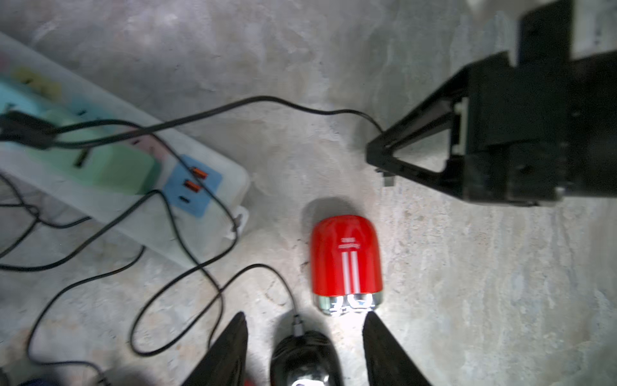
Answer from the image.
lateral correction for the red shaver at [347, 261]: 32 mm right
Tool tip up/down in camera frame to the strip: Up
remaining TCP advance to the red shaver at [347, 261]: 60 mm
the black shaver at [304, 361] distance from lens: 156 mm
